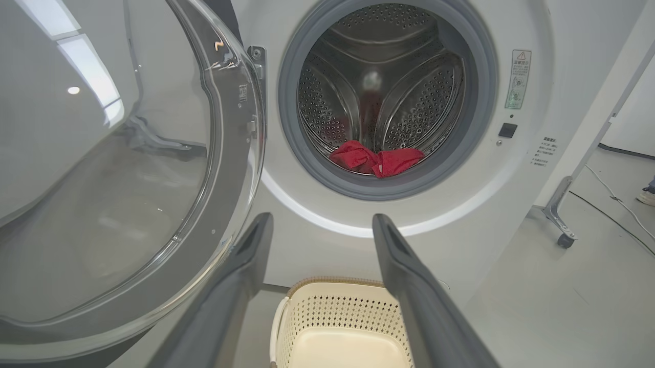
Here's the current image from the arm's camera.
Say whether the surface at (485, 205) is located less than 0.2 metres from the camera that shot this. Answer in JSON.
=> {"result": false}
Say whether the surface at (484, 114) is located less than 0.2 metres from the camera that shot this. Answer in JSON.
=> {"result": false}
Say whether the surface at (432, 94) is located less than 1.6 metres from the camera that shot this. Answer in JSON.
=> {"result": true}
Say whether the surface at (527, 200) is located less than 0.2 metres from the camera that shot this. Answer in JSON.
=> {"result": false}
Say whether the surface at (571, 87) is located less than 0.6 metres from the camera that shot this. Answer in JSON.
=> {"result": true}
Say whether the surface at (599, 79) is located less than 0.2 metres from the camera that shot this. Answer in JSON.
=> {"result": false}
